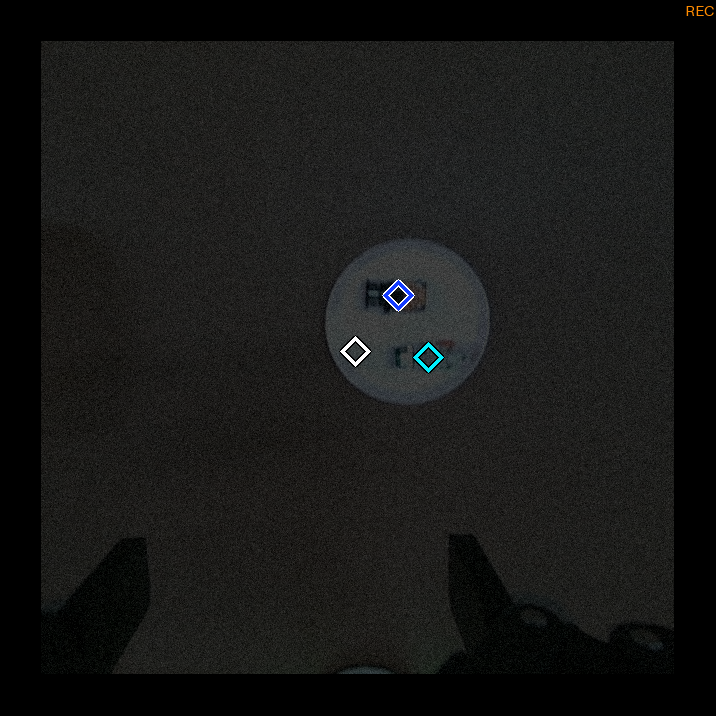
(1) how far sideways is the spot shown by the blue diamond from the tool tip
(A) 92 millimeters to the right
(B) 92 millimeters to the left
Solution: A
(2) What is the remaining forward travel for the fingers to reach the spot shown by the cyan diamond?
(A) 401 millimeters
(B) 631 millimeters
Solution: A
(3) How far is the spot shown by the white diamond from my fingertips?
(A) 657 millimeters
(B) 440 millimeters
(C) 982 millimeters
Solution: B
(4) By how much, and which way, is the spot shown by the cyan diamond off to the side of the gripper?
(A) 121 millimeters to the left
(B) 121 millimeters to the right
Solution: B
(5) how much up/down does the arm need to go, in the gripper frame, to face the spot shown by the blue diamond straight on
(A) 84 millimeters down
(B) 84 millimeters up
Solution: B
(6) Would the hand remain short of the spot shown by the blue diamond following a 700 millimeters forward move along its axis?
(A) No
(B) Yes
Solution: A
